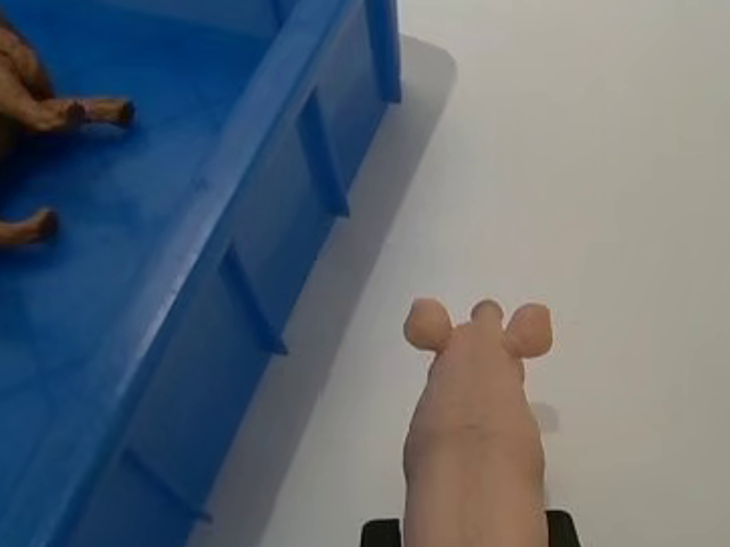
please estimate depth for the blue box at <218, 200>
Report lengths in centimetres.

15.7

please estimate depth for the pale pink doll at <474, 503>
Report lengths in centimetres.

14.6

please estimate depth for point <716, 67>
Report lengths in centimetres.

25.8

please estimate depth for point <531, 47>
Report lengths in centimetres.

27.2

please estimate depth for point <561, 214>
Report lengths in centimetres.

23.4

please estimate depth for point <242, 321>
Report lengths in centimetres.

19.0

